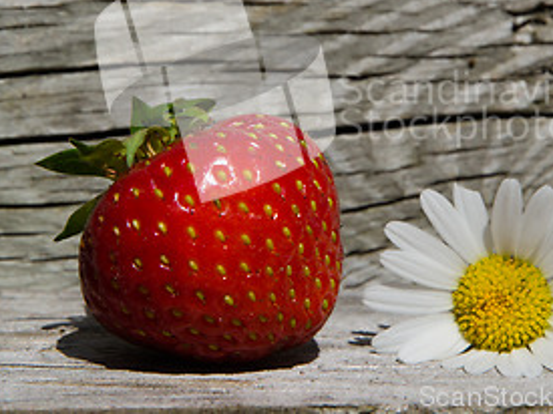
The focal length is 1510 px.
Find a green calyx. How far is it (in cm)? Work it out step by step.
Position in the image: (127, 149)
Opposite edges: (55, 238), (208, 99)
Size in the image = √((208 − 55)² + (238 − 99)²) = 207 px
Actual size ≈ 3.0 cm
Depth = focal length × actual size ÷ size in the image = 1510 × 3.0 ÷ 207 = 21.9 cm
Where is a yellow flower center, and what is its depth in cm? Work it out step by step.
Position in the image: (501, 304)
Opposite edges: (453, 310), (551, 296)
Size in the image = √((551 − 453)² + (310 − 296)²) = 99 px
Actual size ≈ 1.5 cm
Depth = focal length × actual size ÷ size in the image = 1510 × 1.5 ÷ 99 = 22.9 cm
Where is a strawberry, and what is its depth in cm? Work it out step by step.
Position in the image: (208, 234)
Opposite edges: (43, 165), (336, 282)
Size in the image = √((336 − 43)² + (282 − 165)²) = 315 px
Actual size ≈ 4.4 cm
Depth = focal length × actual size ÷ size in the image = 1510 × 4.4 ÷ 315 = 21.1 cm
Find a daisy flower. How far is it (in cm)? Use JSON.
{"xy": [501, 288], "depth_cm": 23.2}
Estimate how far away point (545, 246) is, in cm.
23.4
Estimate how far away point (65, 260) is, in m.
0.263
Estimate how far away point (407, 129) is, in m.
0.268
